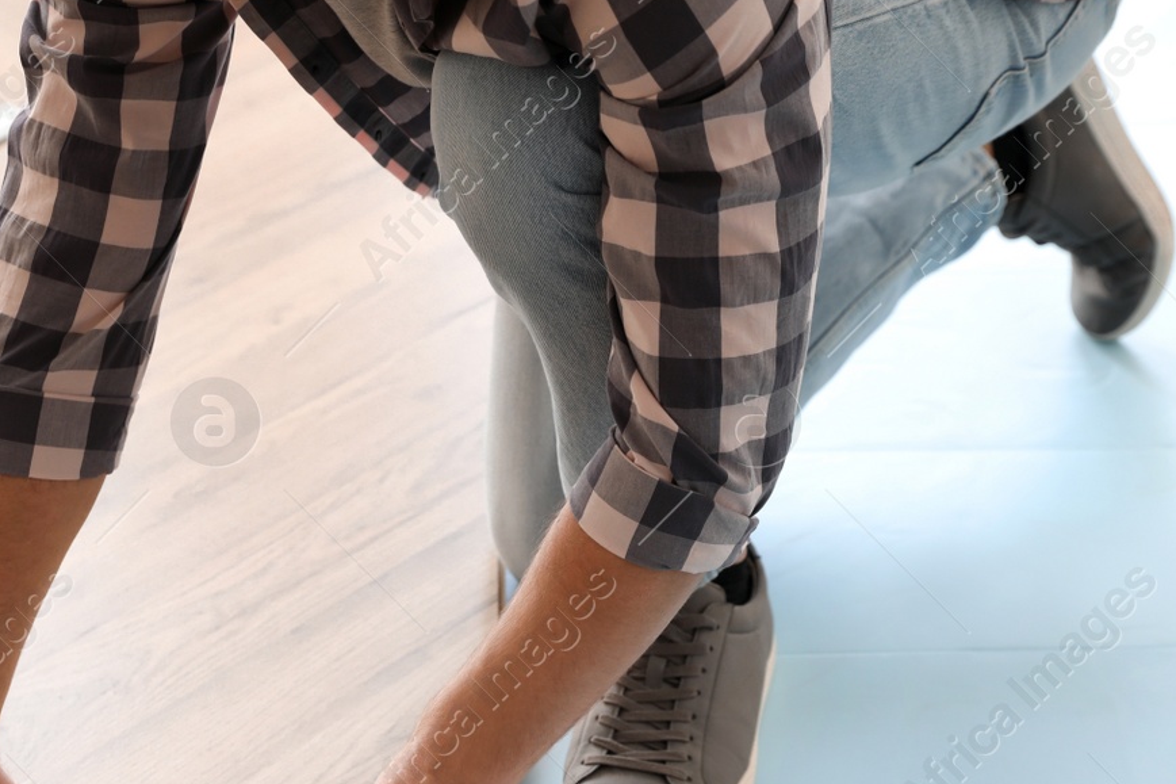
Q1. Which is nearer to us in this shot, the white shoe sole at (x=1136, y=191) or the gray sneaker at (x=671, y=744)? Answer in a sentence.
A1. The gray sneaker is nearer the lens.

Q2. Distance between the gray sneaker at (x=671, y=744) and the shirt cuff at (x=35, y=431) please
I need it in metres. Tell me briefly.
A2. About 0.54 metres, straight-line.

